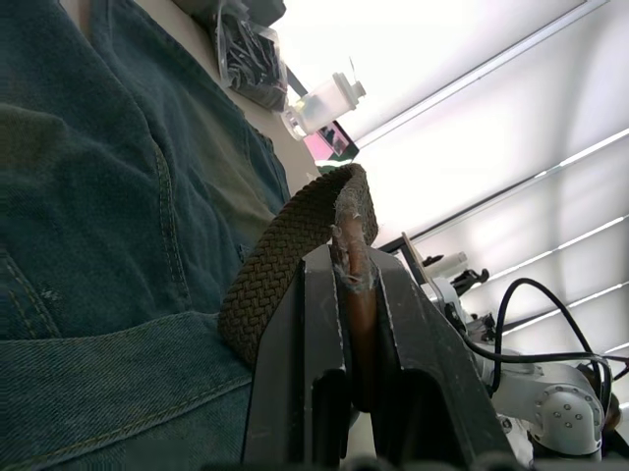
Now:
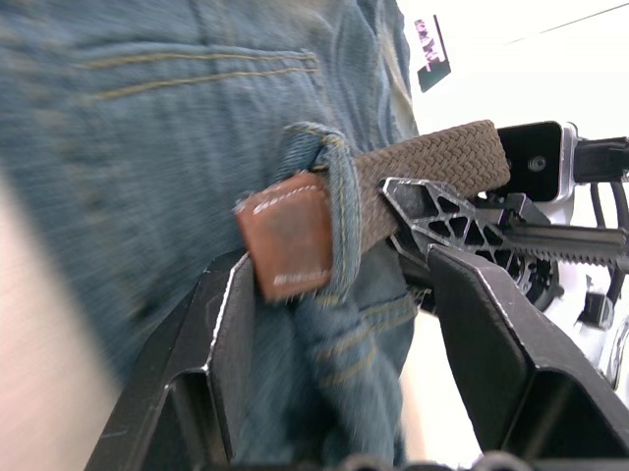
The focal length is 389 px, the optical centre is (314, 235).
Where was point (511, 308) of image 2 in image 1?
on the gripper
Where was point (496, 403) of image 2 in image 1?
on the gripper
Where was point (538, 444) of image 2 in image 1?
on the gripper
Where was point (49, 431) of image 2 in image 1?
out of view
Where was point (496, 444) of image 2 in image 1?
on the gripper
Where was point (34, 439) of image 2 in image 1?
out of view
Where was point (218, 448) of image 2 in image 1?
on the gripper
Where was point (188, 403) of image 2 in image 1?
on the gripper
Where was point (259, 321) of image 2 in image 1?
on the gripper
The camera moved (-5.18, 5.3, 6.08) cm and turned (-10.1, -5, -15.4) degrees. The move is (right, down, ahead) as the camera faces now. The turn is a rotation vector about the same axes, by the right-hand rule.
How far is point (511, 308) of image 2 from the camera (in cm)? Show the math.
In image 1: it moves with the camera, so can't triangulate
Depth ~ 6.7 cm
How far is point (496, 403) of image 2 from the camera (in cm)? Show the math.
In image 1: it moves with the camera, so can't triangulate
Depth ~ 6.5 cm
